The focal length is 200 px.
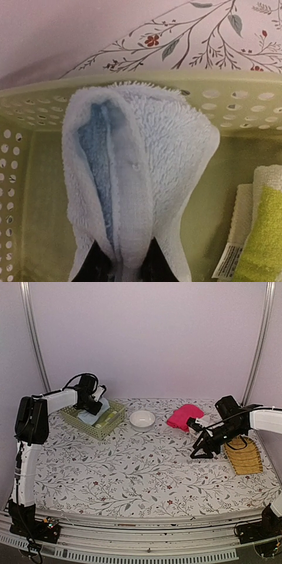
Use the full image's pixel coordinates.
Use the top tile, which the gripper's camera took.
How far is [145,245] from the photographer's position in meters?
0.071

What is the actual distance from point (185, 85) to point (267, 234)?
0.323ft

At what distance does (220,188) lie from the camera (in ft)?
0.475

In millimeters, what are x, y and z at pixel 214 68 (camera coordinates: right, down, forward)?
(69, -66, 168)

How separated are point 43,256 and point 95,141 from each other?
17.5 centimetres

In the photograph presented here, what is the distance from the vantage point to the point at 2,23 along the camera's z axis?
0.121m

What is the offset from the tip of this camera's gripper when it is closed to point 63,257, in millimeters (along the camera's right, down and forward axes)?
(-67, 66, 71)

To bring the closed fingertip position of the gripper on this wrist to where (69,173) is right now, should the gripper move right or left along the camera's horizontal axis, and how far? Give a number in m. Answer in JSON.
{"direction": "left", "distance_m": 0.023}

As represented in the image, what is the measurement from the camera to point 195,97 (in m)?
0.104

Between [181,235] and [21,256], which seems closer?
[181,235]

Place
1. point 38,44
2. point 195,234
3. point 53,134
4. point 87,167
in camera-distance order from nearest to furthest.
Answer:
point 87,167 < point 195,234 < point 38,44 < point 53,134

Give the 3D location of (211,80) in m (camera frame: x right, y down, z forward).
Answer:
(0.033, -0.027, 0.085)

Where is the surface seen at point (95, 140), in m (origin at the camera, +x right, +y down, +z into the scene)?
(-0.018, 0.000, 0.078)

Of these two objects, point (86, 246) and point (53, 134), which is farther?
point (53, 134)

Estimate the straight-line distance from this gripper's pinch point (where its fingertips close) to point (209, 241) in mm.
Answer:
81

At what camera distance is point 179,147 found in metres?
0.090

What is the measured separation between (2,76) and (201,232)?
0.242 meters

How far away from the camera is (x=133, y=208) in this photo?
7.2 cm

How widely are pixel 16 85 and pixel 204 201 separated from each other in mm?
225

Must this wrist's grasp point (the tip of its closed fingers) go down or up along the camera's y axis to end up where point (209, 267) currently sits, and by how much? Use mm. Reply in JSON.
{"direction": "down", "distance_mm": 50}

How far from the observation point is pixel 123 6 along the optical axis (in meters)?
0.169

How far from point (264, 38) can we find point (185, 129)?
0.525 feet

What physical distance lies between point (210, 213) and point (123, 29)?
200mm

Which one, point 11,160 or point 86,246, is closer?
point 86,246

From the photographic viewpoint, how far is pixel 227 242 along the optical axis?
0.133 metres

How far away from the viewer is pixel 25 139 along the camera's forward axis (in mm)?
186

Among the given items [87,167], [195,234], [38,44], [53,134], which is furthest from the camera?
[53,134]
